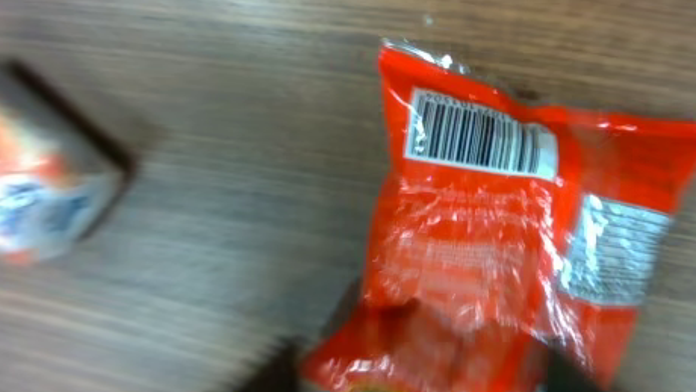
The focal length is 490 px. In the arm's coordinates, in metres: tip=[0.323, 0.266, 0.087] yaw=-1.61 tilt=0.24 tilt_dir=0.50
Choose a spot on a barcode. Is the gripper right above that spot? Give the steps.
Barcode: pixel (465, 135)
Going straight down, the gripper lands at: (454, 214)
Error right in the image ~ 0.005 m
Error up in the image ~ 0.036 m
Image right, in the arm's axes = (cos(yaw), sin(yaw)) = (cos(-1.61), sin(-1.61)) = (-0.039, -0.999)
Image up, in the arm's axes = (-sin(yaw), cos(yaw)) = (0.999, -0.039)
Move = error right * image right + error up * image up = 0.005 * (-0.039, -0.999) + 0.036 * (0.999, -0.039) = (0.036, -0.006) m
New position = tip + move = (0.323, 0.266) + (0.036, -0.006) = (0.359, 0.260) m
Length of the move = sqrt(0.036**2 + (-0.006)**2) = 0.036 m
Lined up (within 0.02 m)? 0.036 >= 0.02, so no
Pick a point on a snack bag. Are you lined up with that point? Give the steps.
Snack bag: pixel (31, 183)
Going straight down, the gripper lands at: (454, 214)
Error right in the image ~ -0.151 m
Error up in the image ~ 0.012 m
Image right, in the arm's axes = (cos(yaw), sin(yaw)) = (cos(-1.61), sin(-1.61)) = (-0.039, -0.999)
Image up, in the arm's axes = (-sin(yaw), cos(yaw)) = (0.999, -0.039)
Move = error right * image right + error up * image up = -0.151 * (-0.039, -0.999) + 0.012 * (0.999, -0.039) = (0.018, 0.150) m
New position = tip + move = (0.323, 0.266) + (0.018, 0.150) = (0.341, 0.416) m
Length of the move = sqrt(0.018**2 + 0.150**2) = 0.151 m
Lined up (within 0.02 m)? 0.151 >= 0.02, so no
